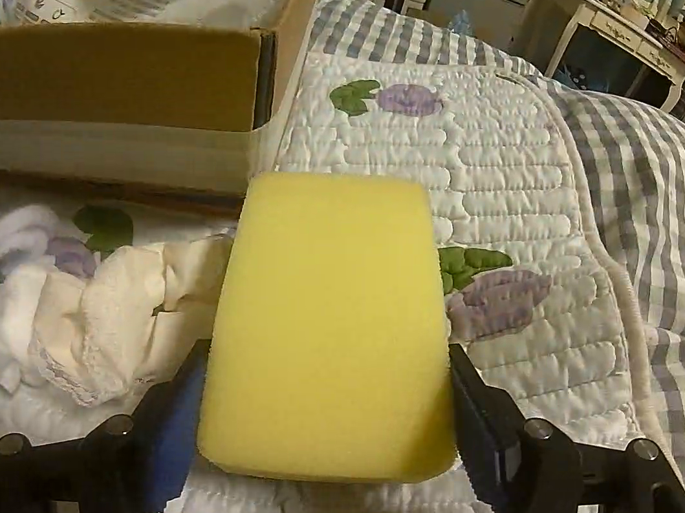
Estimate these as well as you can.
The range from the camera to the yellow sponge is 10.9 cm.
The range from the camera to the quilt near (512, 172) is 19.4 cm.
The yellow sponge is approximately 6.7 cm in width.
